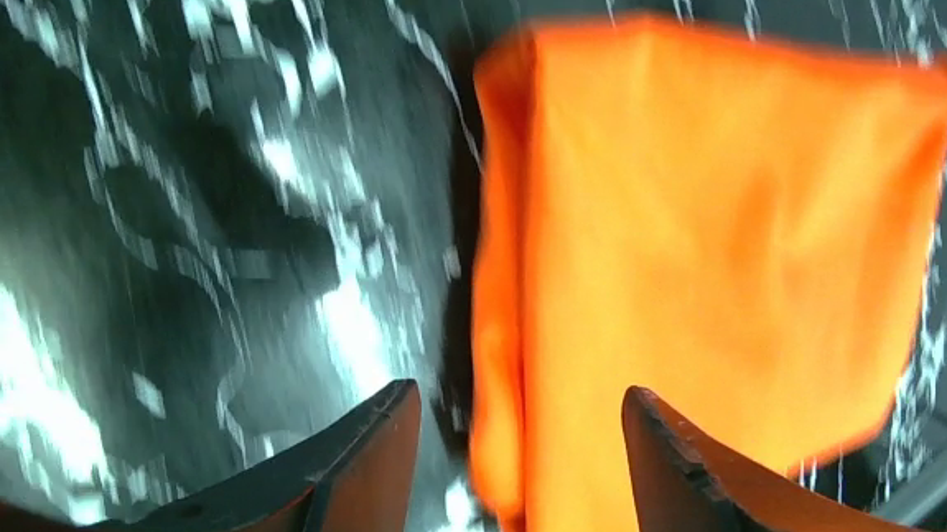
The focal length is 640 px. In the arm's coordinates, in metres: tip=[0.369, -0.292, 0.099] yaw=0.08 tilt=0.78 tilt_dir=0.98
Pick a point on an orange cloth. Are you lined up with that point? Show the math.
Orange cloth: pixel (709, 216)
Going straight down, the gripper lands at: (393, 312)
Offset right in the picture ≈ 0.109 m
Offset up in the picture ≈ 0.031 m
Picture right, in the arm's axes = (cos(yaw), sin(yaw)) = (cos(0.08), sin(0.08)) = (0.997, 0.080)
Picture up, in the arm's axes = (-sin(yaw), cos(yaw)) = (-0.080, 0.997)
Move = offset right · picture right + offset up · picture up = 0.109 · (0.997, 0.080) + 0.031 · (-0.080, 0.997) = (0.106, 0.040) m
New position = tip + move = (0.369, -0.292) + (0.106, 0.040) = (0.475, -0.252) m
Distance to move = √(0.106² + 0.040²) = 0.113 m
Lined up (within 0.02 m)? 0.113 ≥ 0.02, so no
